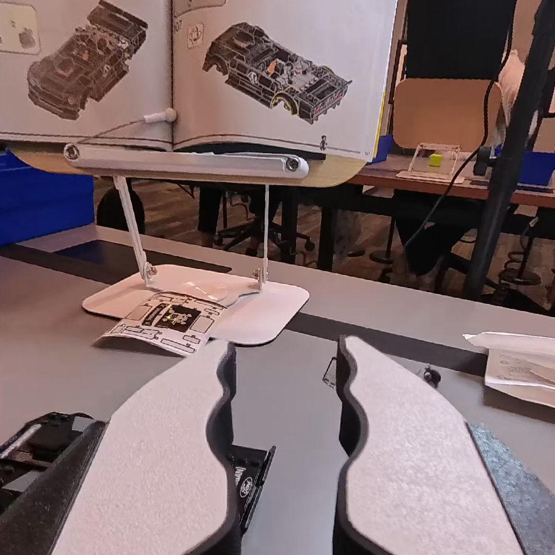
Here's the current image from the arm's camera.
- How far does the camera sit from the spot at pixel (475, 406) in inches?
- The spot at pixel (475, 406) sits about 13.6 in away.
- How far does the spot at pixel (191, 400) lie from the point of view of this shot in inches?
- Somewhere near 3.8 in.
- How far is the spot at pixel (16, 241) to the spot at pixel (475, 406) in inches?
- It comes to 26.9 in.
